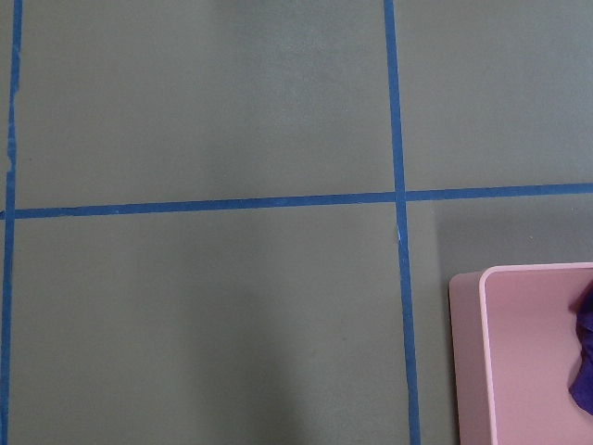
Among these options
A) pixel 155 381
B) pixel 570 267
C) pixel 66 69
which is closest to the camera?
pixel 570 267

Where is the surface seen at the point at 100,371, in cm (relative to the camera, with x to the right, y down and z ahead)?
(-19.6, 14.9, 42.5)

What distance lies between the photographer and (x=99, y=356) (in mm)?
427

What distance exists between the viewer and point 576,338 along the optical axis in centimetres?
41.4

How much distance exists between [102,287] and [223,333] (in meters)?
0.13

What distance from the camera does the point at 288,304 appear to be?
42.7 centimetres

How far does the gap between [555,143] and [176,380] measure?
1.472ft

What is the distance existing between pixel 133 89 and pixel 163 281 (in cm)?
20.5

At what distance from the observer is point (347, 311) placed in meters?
0.42

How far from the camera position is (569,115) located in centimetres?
43.7

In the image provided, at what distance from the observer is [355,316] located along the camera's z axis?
425 mm

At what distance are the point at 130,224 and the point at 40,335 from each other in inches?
5.59

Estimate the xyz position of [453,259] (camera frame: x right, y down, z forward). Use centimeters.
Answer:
(15.5, 3.8, 42.7)

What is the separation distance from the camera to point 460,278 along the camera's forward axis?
39.3 cm

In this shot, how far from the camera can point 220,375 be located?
16.57 inches

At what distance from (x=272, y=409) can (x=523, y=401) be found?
0.24 metres

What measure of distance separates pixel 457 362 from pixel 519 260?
118mm

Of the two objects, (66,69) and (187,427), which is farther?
(66,69)

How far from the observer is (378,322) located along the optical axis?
424 mm

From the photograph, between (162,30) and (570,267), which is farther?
(162,30)

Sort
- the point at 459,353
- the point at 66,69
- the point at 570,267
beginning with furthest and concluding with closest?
the point at 66,69 → the point at 459,353 → the point at 570,267

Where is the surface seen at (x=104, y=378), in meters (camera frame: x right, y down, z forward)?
(-0.192, 0.156, 0.424)
